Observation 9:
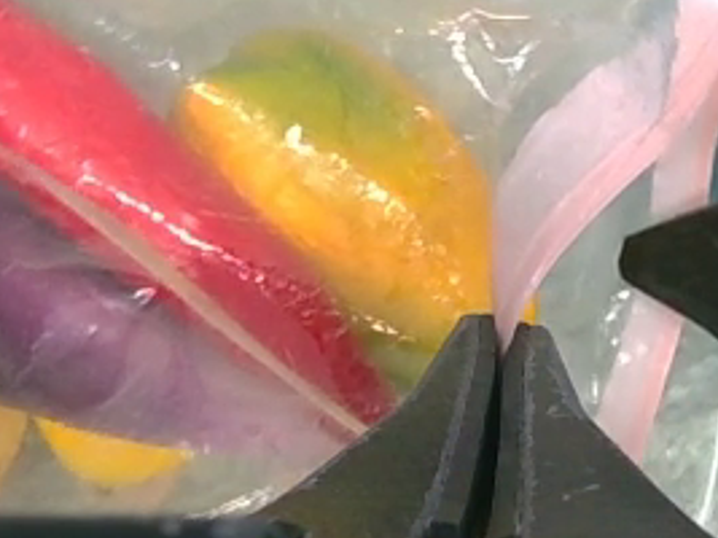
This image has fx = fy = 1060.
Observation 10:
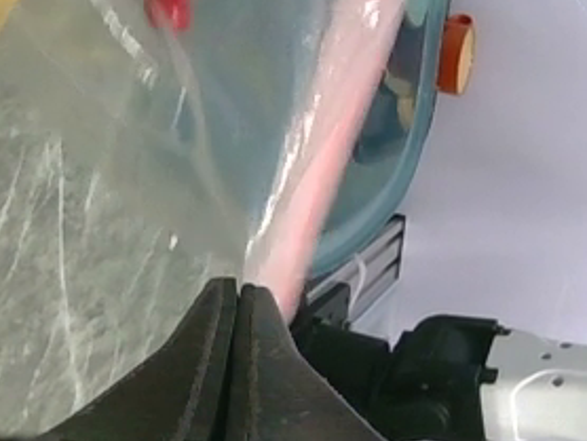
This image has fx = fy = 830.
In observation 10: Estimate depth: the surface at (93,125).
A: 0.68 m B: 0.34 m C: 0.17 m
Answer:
B
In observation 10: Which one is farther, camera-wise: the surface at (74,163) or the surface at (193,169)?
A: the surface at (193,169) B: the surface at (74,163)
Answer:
A
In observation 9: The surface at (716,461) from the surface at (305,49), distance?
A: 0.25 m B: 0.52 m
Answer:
A
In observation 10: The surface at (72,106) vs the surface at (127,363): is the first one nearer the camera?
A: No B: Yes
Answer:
B
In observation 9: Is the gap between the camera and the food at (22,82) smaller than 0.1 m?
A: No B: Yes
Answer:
A
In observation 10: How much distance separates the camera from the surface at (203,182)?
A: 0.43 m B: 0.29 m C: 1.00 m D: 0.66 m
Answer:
A
